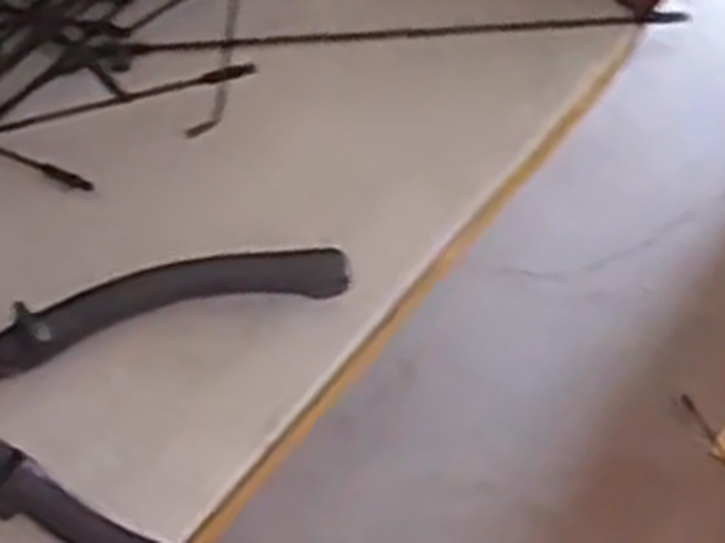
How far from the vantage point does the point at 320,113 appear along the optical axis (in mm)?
434

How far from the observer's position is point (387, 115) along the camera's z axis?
43.5cm

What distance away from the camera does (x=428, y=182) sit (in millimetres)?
427

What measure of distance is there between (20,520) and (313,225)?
0.405 feet

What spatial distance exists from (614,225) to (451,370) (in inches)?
8.33

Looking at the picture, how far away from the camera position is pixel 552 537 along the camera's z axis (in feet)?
3.829

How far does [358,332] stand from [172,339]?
0.055m

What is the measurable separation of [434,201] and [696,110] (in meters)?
0.915

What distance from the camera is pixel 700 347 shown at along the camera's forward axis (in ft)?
4.065

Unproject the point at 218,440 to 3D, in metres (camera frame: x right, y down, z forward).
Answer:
(-0.041, 0.048, 0.390)

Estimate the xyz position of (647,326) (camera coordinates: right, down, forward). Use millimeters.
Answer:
(253, 48, 1237)

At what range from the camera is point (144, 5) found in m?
0.434

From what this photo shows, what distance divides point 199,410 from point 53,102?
10.9 centimetres

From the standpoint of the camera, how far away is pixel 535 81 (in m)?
0.445

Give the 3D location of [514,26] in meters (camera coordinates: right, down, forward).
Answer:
(0.051, -0.082, 0.454)

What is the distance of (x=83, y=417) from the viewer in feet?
1.273

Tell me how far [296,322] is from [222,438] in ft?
0.134

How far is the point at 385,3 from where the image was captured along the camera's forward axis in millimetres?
452
